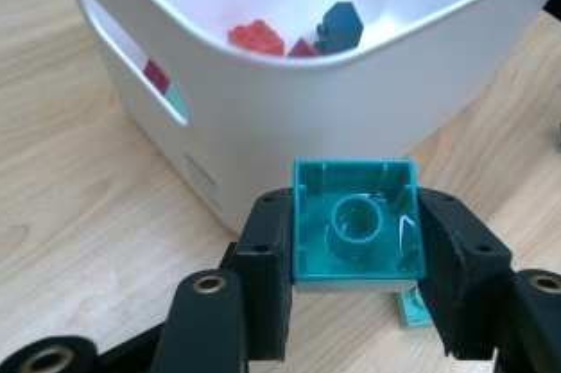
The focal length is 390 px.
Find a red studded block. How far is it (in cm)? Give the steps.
Position in the image: (253, 36)
Edges: (232, 30), (281, 40)
Size in pixels = √((281 − 232)² + (40 − 30)²) = 50 px
Actual size ≈ 3.7 cm
Distance from the camera = focal length × actual size ÷ size in pixels = 390 × 3.7 ÷ 50 = 28.9 cm
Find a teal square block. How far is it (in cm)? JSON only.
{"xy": [359, 244], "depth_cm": 9.2}
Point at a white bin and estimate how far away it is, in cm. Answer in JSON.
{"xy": [353, 104], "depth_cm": 14.0}
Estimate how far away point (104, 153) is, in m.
0.25
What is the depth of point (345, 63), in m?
0.11
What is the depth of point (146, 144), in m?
0.26
